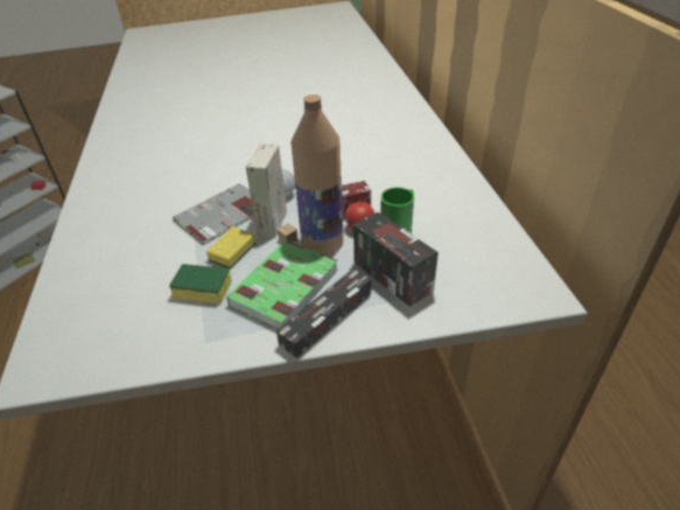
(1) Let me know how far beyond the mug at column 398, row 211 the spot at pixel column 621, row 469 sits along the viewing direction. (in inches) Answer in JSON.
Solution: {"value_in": 24.2}
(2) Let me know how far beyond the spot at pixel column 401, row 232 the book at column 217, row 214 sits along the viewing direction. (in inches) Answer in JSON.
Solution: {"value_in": 8.3}
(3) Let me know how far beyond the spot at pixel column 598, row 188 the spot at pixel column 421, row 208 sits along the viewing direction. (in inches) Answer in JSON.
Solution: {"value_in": 9.1}
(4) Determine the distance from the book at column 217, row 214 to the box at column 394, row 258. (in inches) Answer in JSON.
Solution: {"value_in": 17.8}
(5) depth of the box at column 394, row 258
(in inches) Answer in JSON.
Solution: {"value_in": 35.7}
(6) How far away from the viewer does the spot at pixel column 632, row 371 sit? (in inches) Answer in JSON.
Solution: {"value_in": 74.7}
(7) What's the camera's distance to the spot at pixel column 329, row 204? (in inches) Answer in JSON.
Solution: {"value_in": 38.4}
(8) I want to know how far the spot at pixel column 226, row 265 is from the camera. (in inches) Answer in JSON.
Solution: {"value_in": 40.3}
